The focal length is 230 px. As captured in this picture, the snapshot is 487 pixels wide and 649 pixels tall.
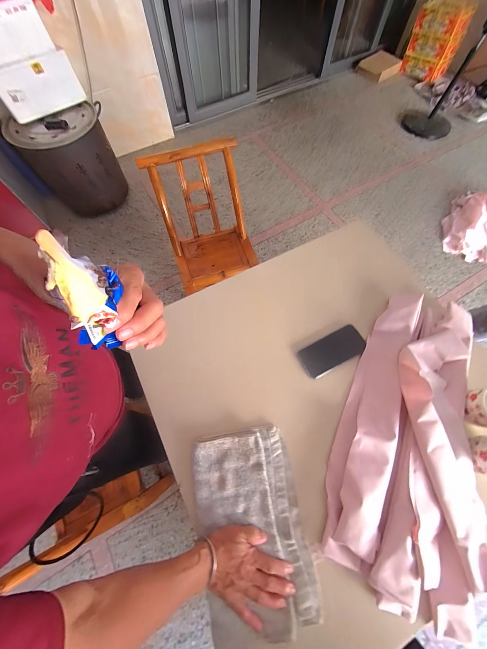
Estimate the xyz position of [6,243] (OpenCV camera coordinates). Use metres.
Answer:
(-0.299, -0.102, 0.297)

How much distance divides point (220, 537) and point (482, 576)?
457 mm

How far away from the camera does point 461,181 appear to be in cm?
160.0

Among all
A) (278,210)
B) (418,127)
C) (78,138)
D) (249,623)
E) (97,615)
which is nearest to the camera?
(97,615)

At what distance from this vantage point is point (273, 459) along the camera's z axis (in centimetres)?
49.5

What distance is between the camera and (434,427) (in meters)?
0.460

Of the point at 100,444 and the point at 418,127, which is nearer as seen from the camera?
the point at 100,444

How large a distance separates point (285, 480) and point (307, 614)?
7.75 inches

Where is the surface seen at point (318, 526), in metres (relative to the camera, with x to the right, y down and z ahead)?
(0.143, 0.387, 0.449)

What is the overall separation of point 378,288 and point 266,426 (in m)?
0.471

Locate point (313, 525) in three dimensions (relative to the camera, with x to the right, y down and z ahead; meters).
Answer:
(0.135, 0.388, 0.452)

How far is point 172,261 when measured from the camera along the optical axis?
146.4 cm

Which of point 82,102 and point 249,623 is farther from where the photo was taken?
point 82,102

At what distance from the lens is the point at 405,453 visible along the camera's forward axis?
48.4cm

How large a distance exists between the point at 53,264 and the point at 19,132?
166.3 cm

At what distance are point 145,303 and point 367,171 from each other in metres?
2.025

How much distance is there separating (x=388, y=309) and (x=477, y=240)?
54.07 inches

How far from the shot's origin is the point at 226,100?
1.800m

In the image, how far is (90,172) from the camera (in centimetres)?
129.2

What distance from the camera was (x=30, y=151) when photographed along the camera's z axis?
3.912 ft

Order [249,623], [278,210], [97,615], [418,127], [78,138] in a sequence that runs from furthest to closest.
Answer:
1. [418,127]
2. [278,210]
3. [78,138]
4. [249,623]
5. [97,615]

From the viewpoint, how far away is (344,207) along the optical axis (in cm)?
159.2

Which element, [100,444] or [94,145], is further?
[94,145]
